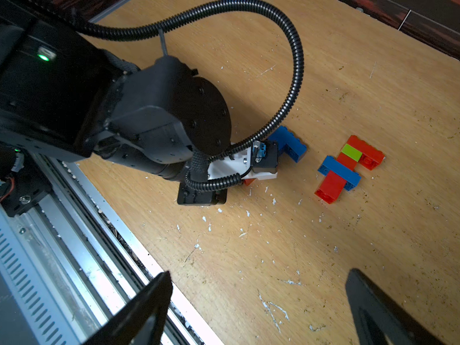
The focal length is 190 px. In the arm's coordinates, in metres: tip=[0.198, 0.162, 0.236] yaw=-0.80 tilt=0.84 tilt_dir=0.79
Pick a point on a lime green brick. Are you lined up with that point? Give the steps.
Lime green brick: at (349, 150)
Spot straight below the gripper: (257, 262)
Error right in the image ≈ 0.157 m
Error up in the image ≈ 0.168 m
Image right, in the arm's axes = (cos(yaw), sin(yaw)) = (cos(-0.80), sin(-0.80)) = (0.697, -0.717)
Image up, in the arm's axes = (-sin(yaw), cos(yaw)) = (0.717, 0.697)
Move = error right × image right + error up × image up = 0.157 × (0.697, -0.717) + 0.168 × (0.717, 0.697) = (0.230, 0.005) m
New position = tip + move = (0.198, 0.162) + (0.230, 0.005) = (0.428, 0.167) m
Length of the move = √(0.230² + 0.005²) = 0.230 m
Lined up (within 0.02 m)? 0.230 ≥ 0.02, so no
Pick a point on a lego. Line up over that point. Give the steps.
Lego: at (372, 157)
Spot straight below the gripper: (257, 262)
Error right in the image ≈ 0.194 m
Error up in the image ≈ 0.156 m
Image right, in the arm's axes = (cos(yaw), sin(yaw)) = (cos(-0.80), sin(-0.80)) = (0.697, -0.717)
Image up, in the arm's axes = (-sin(yaw), cos(yaw)) = (0.717, 0.697)
Move = error right × image right + error up × image up = 0.194 × (0.697, -0.717) + 0.156 × (0.717, 0.697) = (0.247, -0.030) m
New position = tip + move = (0.198, 0.162) + (0.247, -0.030) = (0.445, 0.132) m
Length of the move = √(0.247² + (-0.030)²) = 0.249 m
Lined up already (within 0.02 m)? 0.249 ≥ 0.02, so no
